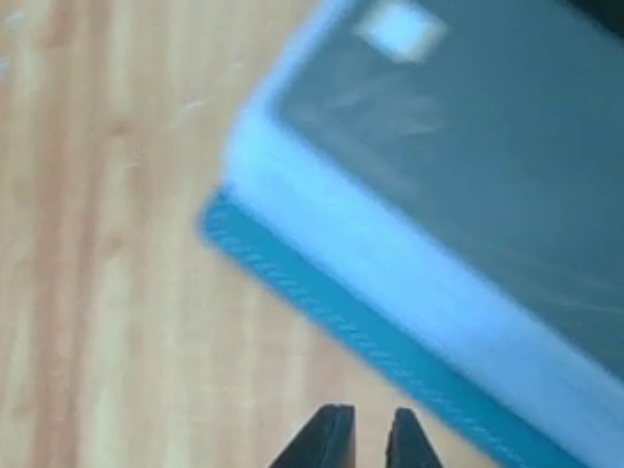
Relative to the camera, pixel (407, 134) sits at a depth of 0.170 m.
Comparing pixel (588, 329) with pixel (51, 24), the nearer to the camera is pixel (588, 329).
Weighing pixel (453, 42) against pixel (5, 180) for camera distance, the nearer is pixel (453, 42).
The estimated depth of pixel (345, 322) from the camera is 0.187 m.
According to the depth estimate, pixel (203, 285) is 0.208 m from the camera.
